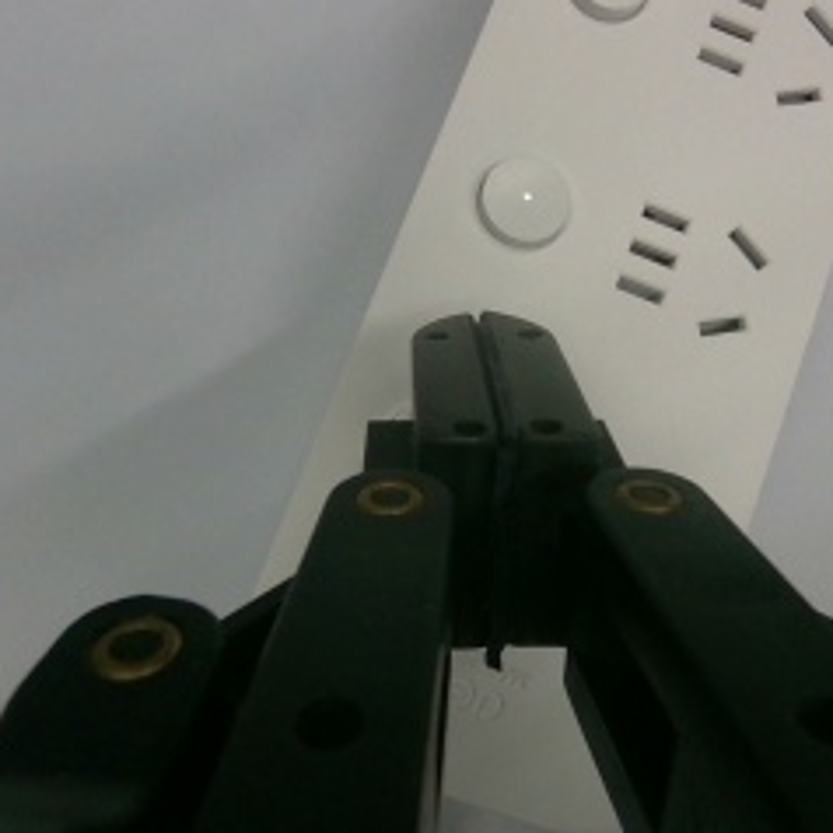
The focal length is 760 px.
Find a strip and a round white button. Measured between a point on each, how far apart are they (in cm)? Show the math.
Strip: pixel (663, 166), depth ~ 12.4 cm
Round white button: pixel (523, 197), depth ~ 12.1 cm
Gap in the image plane ~ 2.4 cm
Depth gap = 12.4 - 12.1 = 0.3 cm
Straight-line distance = sqrt(gap in the image plane**2 + depth gap**2) = sqrt(2.4**2 + 0.3**2) = 2.4 cm
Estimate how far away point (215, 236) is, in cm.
14.9
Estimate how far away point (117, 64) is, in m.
0.15
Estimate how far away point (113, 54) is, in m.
0.15
